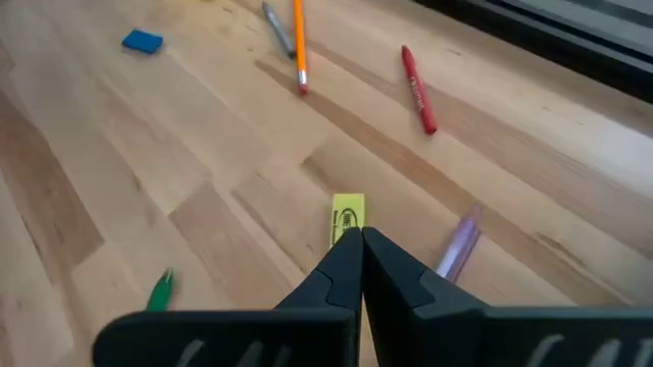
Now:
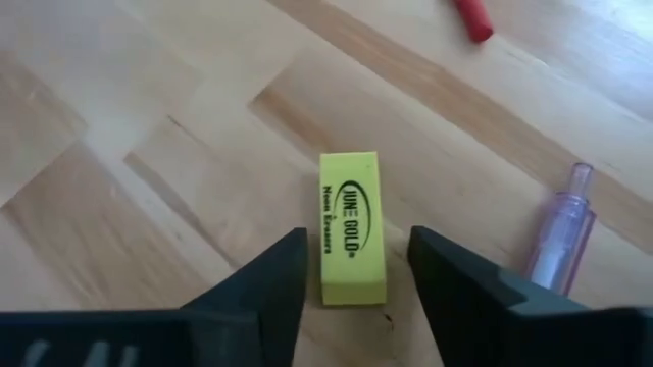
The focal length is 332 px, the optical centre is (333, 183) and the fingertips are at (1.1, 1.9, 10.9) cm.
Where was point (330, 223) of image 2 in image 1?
[335, 229]
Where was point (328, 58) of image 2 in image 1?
[343, 141]
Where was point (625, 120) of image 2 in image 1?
[511, 181]
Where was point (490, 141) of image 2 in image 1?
[429, 189]
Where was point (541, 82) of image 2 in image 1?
[464, 157]
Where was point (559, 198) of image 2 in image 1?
[462, 222]
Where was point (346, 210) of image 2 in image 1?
[344, 223]
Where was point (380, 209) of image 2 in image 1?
[363, 223]
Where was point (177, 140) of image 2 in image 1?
[259, 184]
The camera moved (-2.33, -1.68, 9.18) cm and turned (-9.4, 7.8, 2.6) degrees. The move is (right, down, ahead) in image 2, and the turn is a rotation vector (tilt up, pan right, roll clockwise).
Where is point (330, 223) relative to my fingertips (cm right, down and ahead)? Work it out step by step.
In image 1: (335, 229)
Lens distortion: small
Without the rotation = (335, 229) rotated by (9.4, -7.8, -2.6) degrees = (291, 175)
Disparity in y = 175 - 223 = -48 px
Pixels from centre = 175 - 183 = -8 px
Depth = (focal length × move down - pixels from centre × move ahead) / disparity = (332 × (-1.68) - (-8) × 9.18) / (-48) = (-557.76 - (-73.44)) / (-48) = -484.32 / (-48) = 10.1 cm
Right of the camera = (x - centre x) × depth / focal length = (330 - 333) × 10.1 / 332 = -0.1 cm
Down from the camera = (y - centre y) × depth / focal length = (223 - 183) × 10.1 / 332 = 1.2 cm
Offset = (right, down, depth) - fingertips = (-0.1, 1.2, 10.1) - (1.1, 1.9, 10.9) = (-1.2, -0.7, -0.8) cm
Would closing now pinch that exact spot? yes
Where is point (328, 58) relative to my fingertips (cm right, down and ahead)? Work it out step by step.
In image 1: (343, 141)
Lens distortion: small
Without the rotation = (343, 141) rotated by (9.4, -7.8, -2.6) degrees = (294, 84)
Disparity in x = 294 - 328 = -34 px
Pixels from centre = 294 - 333 = -39 px
Depth = (focal length × move right - pixels from centre × move ahead) / disparity = (332 × (-2.33) - (-39) × 9.18) / (-34) = (-773.56 - (-358.02)) / (-34) = -415.54 / (-34) = 12.2 cm
Right of the camera = (x - centre x) × depth / focal length = (328 - 333) × 12.2 / 332 = -0.2 cm
Down from the camera = (y - centre y) × depth / focal length = (58 - 183) × 12.2 / 332 = -4.6 cm
Offset = (right, down, depth) - fingertips = (-0.2, -4.6, 12.2) - (1.1, 1.9, 10.9) = (-1.3, -6.5, 1.3) cm
Would closing now pinch that exact spot? no
